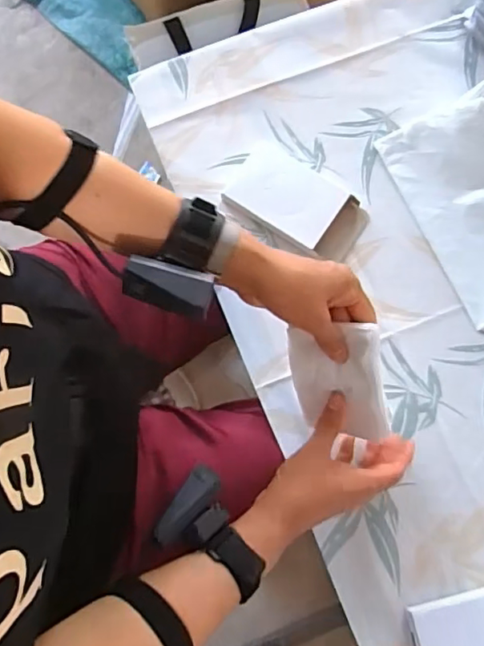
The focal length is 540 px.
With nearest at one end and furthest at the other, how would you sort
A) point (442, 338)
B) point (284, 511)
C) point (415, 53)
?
point (284, 511), point (442, 338), point (415, 53)

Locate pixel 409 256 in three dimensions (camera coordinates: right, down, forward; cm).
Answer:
(19.5, -8.4, 63.6)

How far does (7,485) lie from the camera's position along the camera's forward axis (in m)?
0.281

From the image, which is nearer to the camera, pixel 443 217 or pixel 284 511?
pixel 284 511

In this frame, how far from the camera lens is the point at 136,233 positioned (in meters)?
0.417

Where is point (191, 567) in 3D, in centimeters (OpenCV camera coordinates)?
(-4.0, 18.4, 43.6)

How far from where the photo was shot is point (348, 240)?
2.069ft

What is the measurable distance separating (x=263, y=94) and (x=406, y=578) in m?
0.566

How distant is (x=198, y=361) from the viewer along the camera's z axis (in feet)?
3.623

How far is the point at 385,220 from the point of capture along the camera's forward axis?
641 mm

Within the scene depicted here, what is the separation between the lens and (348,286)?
1.537ft

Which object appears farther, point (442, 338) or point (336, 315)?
point (442, 338)

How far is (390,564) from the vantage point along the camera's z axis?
1.880ft

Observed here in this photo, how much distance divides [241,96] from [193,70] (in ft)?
0.241

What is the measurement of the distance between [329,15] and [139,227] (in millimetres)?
479

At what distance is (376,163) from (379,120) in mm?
60

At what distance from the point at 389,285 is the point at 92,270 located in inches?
13.19

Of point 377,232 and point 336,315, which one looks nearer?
point 336,315

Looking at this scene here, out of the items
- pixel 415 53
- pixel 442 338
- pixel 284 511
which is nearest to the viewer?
pixel 284 511

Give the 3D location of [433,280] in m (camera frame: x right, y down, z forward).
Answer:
(0.221, -0.055, 0.631)

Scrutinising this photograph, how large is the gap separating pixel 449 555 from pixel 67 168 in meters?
0.518

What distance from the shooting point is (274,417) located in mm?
585

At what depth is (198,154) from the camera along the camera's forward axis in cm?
65.8
